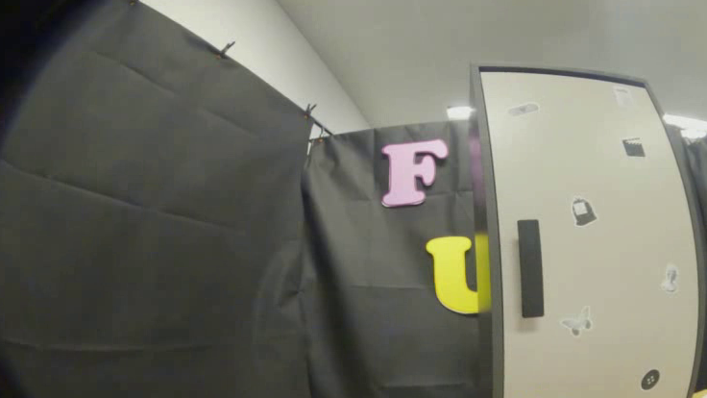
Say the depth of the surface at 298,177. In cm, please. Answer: ~132.6 cm
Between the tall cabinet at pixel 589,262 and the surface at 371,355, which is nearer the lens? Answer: the tall cabinet at pixel 589,262
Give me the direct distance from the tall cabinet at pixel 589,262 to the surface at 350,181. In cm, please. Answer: ~105.9 cm
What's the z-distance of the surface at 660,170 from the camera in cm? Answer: ~32.5 cm
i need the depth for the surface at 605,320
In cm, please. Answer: ~29.1 cm
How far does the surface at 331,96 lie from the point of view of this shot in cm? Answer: ~255.2 cm
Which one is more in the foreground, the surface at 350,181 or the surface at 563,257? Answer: the surface at 563,257
